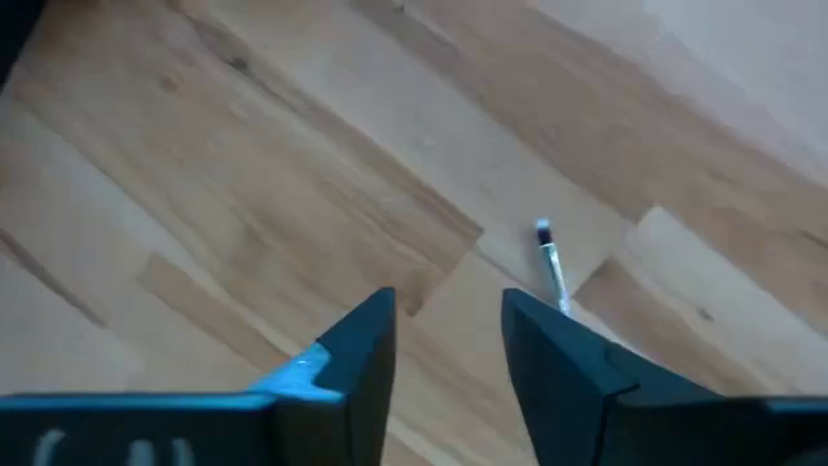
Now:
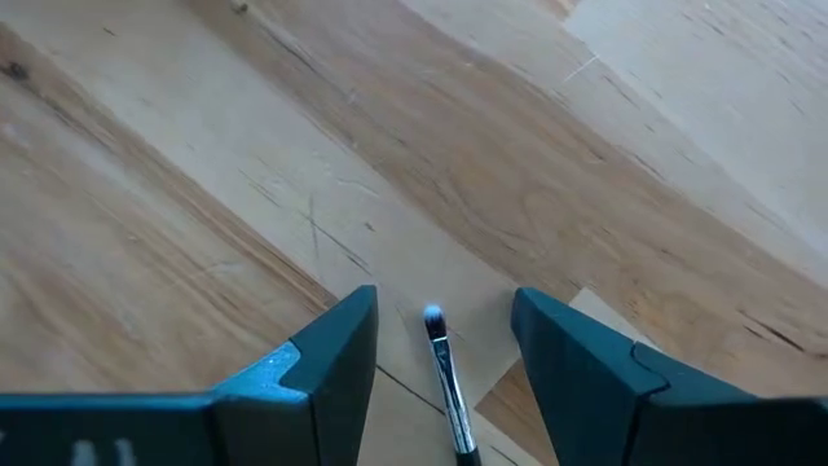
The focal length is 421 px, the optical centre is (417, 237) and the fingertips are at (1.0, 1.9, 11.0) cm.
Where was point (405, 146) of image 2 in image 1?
[522, 105]
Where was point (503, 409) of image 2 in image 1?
[594, 294]
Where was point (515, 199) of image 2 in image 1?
[603, 141]
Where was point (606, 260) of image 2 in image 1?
[673, 184]
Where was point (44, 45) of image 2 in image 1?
[258, 43]
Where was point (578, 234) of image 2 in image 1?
[652, 165]
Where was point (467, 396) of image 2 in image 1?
[568, 286]
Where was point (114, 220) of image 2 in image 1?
[309, 168]
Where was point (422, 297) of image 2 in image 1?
[531, 212]
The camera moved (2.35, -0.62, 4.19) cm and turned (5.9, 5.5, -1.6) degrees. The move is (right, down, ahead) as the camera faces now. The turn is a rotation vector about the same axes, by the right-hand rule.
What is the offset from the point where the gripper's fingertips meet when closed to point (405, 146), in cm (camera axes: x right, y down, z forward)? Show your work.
Same point in image 1: (522, 105)
Lens distortion: small
Without the rotation = (522, 105) rotated by (-5.9, -5.5, 1.6) degrees = (481, 156)
Parallax in x = 481 - 405 = 76 px
Pixels from centre = 481 - 417 = 64 px
Depth = (focal length * move right - pixels from centre * move ahead) / parallax = (421 * 2.35 - 64 * 4.19) / 76 = (989.35 - 268.16) / 76 = 721.19 / 76 = 9.5 cm
Right of the camera = (x - centre x) * depth / focal length = (405 - 417) * 9.5 / 421 = -0.3 cm
Down from the camera = (y - centre y) * depth / focal length = (146 - 237) * 9.5 / 421 = -2.1 cm
Offset = (right, down, depth) - fingertips = (-0.3, -2.1, 9.5) - (1.0, 1.9, 11.0) = (-1.3, -4.0, -1.5) cm
Would the fingertips close on that exact spot? no
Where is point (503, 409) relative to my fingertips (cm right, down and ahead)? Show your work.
Same point in image 1: (594, 294)
Lens distortion: small
Without the rotation = (594, 294) rotated by (-5.9, -5.5, 1.6) degrees = (549, 340)
Parallax in y = 340 - 409 = -69 px
Pixels from centre = 340 - 237 = 103 px
Depth = (focal length * move down - pixels from centre * move ahead) / parallax = (421 * (-0.62) - 103 * 4.19) / (-69) = (-261.02 - 431.57) / (-69) = -692.59 / (-69) = 10.0 cm
Right of the camera = (x - centre x) * depth / focal length = (503 - 417) * 10.0 / 421 = 2.0 cm
Down from the camera = (y - centre y) * depth / focal length = (409 - 237) * 10.0 / 421 = 4.1 cm
Offset = (right, down, depth) - fingertips = (2.0, 4.1, 10.0) - (1.0, 1.9, 11.0) = (1.0, 2.2, -1.0) cm
Would the fingertips close on that exact spot? maybe
